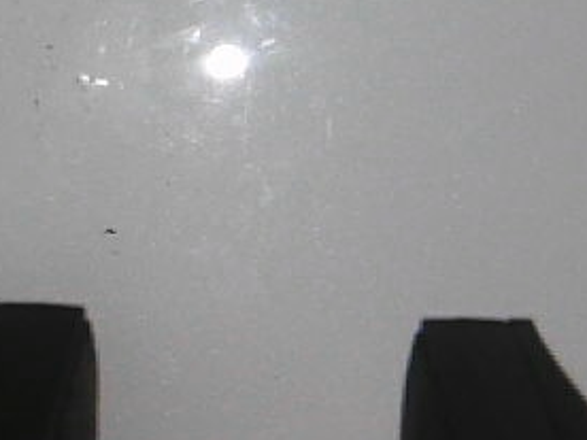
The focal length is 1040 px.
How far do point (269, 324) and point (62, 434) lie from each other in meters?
0.212

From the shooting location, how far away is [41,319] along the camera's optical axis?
109mm

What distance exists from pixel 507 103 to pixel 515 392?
9.48 inches

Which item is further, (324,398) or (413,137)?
(413,137)

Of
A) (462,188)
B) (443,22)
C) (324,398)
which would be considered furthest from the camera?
(443,22)

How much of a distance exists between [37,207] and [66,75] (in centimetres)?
4.7

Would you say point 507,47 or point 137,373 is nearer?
point 137,373

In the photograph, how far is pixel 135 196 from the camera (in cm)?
32.3

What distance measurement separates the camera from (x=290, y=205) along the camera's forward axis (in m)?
0.320

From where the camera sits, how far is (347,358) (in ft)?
0.995

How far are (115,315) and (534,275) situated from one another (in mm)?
124

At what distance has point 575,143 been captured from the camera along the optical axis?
32.7 cm

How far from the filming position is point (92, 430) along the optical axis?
118mm

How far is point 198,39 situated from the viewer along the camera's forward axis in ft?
1.125

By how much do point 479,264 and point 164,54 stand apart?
0.122 m

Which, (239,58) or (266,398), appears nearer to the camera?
(266,398)

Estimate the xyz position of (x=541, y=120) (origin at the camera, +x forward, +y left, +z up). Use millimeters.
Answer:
(329, -78, 32)

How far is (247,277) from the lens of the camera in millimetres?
312

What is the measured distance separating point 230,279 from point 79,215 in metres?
0.052

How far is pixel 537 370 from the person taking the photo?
0.105m

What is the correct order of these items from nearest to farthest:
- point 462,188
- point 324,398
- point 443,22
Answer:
1. point 324,398
2. point 462,188
3. point 443,22

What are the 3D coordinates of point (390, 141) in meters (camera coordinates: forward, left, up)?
(0.328, -0.030, 0.025)

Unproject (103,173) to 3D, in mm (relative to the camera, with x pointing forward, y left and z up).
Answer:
(325, 60, 15)
